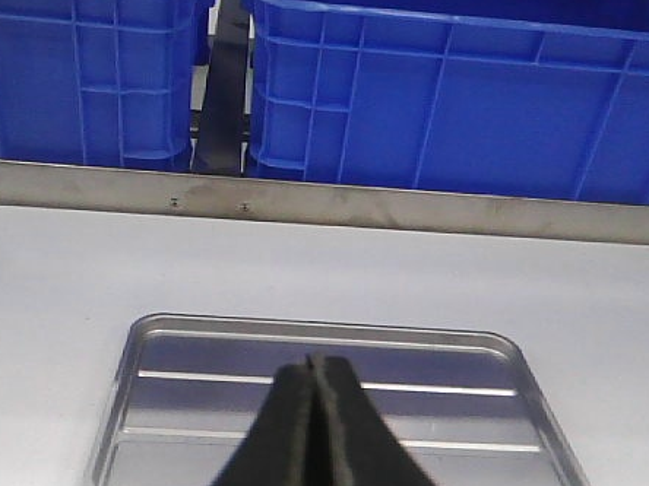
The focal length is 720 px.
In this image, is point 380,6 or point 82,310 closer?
point 82,310

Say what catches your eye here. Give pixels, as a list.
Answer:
- tray (205, 472)

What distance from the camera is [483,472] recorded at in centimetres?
36.8

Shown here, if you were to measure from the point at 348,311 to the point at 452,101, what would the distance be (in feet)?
0.617

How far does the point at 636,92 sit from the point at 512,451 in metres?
0.315

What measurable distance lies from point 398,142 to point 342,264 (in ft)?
0.370

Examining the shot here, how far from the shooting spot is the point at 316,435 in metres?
0.091

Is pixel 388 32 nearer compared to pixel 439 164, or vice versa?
pixel 388 32

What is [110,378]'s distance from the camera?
40.0 cm

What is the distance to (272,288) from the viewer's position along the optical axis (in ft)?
1.642

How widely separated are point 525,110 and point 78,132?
1.140ft

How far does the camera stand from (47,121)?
54.7 centimetres

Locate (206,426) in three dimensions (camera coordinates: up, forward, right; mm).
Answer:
(-94, 372, -61)

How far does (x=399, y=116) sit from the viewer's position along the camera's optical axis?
1.836ft

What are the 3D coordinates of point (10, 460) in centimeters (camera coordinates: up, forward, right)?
(-10.2, 34.0, -14.8)

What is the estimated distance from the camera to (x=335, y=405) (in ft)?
0.318

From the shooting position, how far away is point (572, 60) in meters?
0.536
